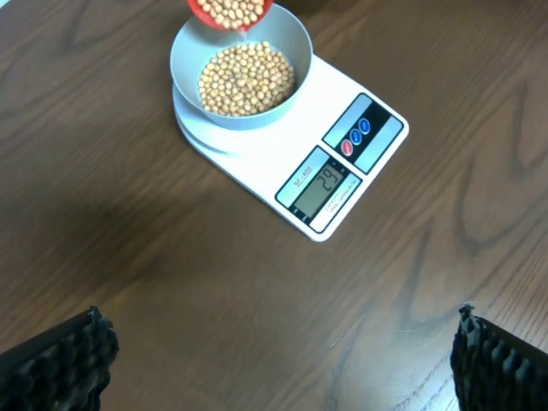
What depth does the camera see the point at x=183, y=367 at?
12.6 inches.

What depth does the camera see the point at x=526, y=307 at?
12.6 inches.

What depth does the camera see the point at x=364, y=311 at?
12.9 inches.

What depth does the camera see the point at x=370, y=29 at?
16.1 inches.

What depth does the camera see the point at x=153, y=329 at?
13.0 inches.

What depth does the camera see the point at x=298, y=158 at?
13.6 inches.

